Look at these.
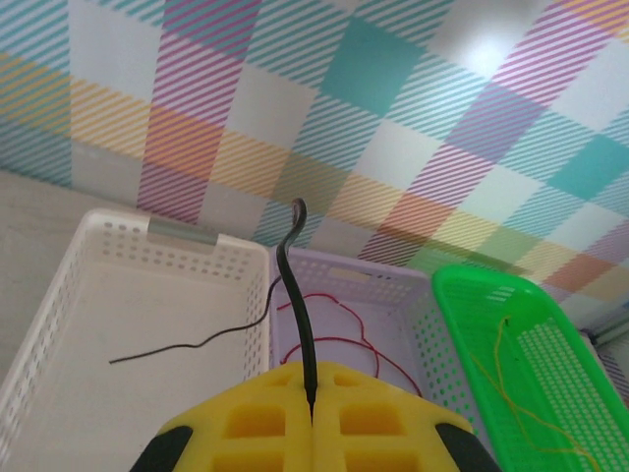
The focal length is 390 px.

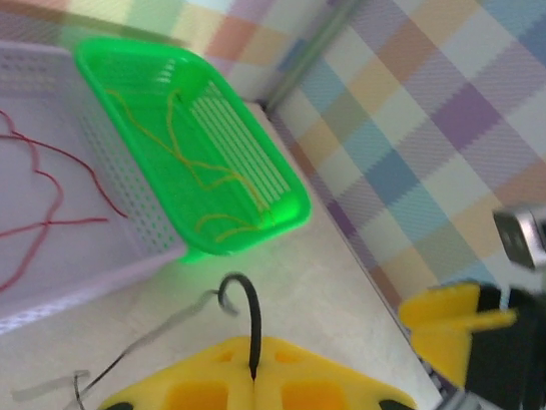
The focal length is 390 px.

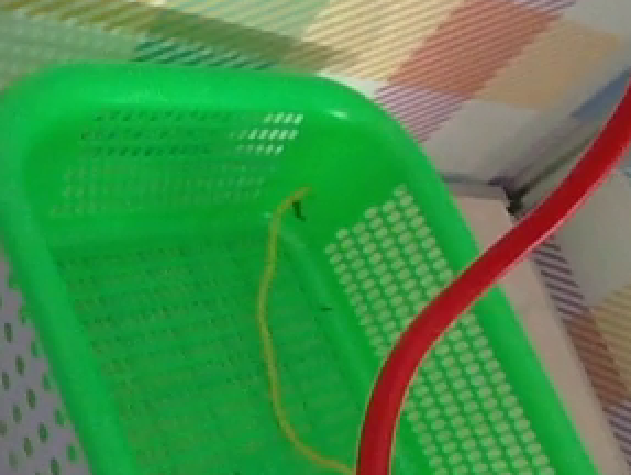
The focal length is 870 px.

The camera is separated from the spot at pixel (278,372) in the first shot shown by 8 cm.
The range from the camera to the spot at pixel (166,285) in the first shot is 48 cm.
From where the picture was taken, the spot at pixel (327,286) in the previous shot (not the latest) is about 68 cm away.
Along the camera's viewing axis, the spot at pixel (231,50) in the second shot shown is 78 cm out.
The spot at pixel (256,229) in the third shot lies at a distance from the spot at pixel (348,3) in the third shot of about 14 cm.
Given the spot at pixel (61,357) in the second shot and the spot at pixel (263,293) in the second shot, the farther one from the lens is the spot at pixel (263,293) in the second shot.
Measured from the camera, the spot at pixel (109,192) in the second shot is 51 cm away.
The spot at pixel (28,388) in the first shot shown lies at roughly 33 cm from the camera.
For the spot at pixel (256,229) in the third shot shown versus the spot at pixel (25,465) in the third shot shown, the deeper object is the spot at pixel (256,229) in the third shot shown.
